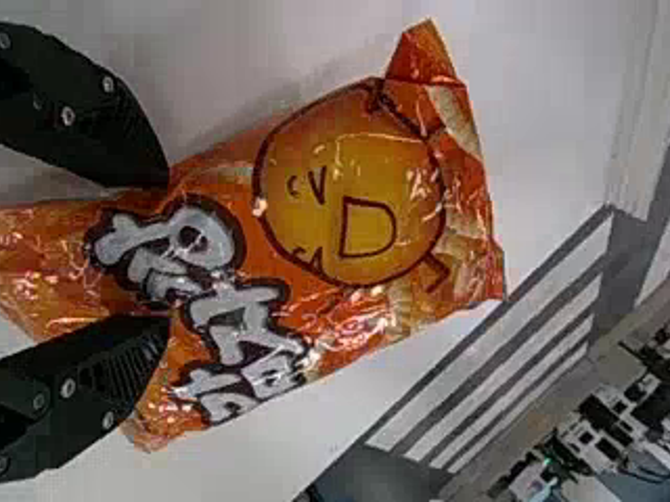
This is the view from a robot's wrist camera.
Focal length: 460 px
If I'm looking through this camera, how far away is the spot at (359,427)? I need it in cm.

54.7 centimetres from the camera.

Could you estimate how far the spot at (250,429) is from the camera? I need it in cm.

39.5 centimetres from the camera.

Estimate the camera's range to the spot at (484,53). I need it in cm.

It's 28.4 centimetres away.

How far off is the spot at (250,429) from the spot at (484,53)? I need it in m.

Roughly 0.344 metres.

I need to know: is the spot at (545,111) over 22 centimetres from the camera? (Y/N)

Y

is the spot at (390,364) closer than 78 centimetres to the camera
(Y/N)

Y

